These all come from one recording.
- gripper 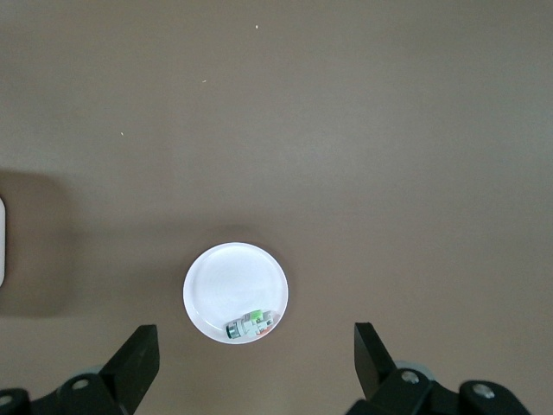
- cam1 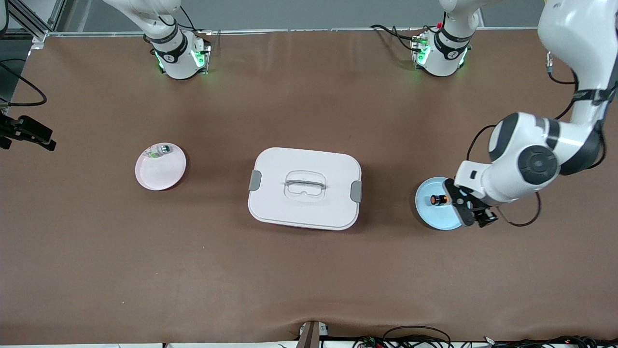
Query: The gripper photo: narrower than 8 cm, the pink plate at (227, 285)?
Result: No
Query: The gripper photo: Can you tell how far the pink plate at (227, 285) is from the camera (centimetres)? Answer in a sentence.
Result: The camera is separated from the pink plate at (227, 285) by 60.0 cm.
